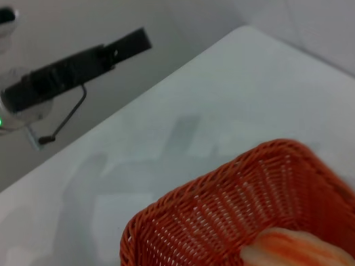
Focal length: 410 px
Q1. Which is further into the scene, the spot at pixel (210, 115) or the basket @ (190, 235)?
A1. The spot at pixel (210, 115).

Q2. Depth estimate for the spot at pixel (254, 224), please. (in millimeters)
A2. Roughly 449 mm.

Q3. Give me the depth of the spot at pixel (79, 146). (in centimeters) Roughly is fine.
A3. Roughly 73 cm.

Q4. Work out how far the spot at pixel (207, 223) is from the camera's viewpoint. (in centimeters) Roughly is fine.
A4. Roughly 43 cm.

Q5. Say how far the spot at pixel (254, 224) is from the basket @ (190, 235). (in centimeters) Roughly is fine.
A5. Roughly 7 cm.

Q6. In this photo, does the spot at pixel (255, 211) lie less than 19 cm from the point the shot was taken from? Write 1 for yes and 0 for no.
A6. 0

